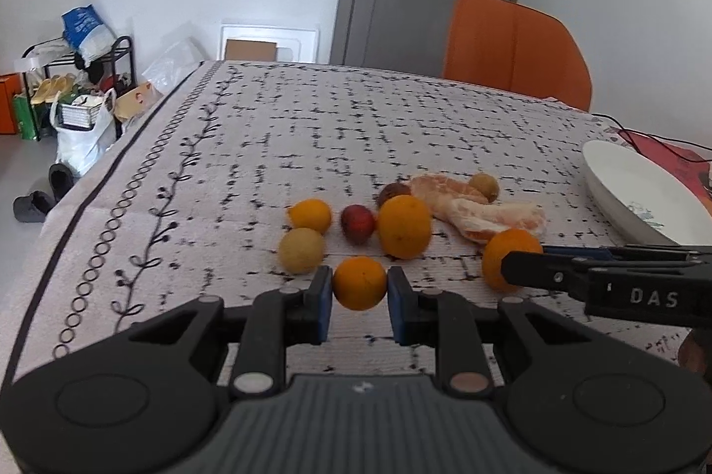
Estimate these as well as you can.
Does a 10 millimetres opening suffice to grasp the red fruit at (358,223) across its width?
No.

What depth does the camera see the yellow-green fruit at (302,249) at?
Estimated at 0.200 metres.

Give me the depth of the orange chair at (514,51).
It's 0.834 metres away.

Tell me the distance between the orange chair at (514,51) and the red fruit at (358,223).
Looks like 0.811 metres.

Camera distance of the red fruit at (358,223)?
0.225 metres or so.

